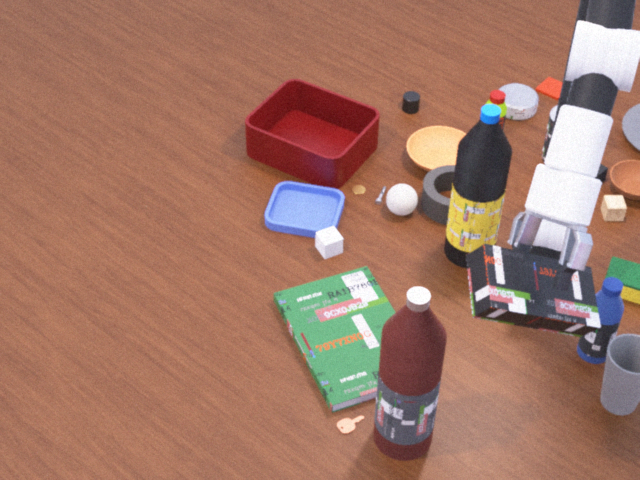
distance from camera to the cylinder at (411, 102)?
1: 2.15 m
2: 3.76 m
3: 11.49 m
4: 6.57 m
1
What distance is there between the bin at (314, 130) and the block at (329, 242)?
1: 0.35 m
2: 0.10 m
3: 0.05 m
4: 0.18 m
1
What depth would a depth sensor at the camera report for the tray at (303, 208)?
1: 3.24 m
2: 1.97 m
2
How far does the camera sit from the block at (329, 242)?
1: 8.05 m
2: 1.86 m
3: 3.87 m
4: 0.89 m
2
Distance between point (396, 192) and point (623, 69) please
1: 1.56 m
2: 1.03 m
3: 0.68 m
3
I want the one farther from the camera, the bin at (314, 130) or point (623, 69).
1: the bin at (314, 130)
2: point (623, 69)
1
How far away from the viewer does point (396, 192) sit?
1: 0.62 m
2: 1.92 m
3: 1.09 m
2
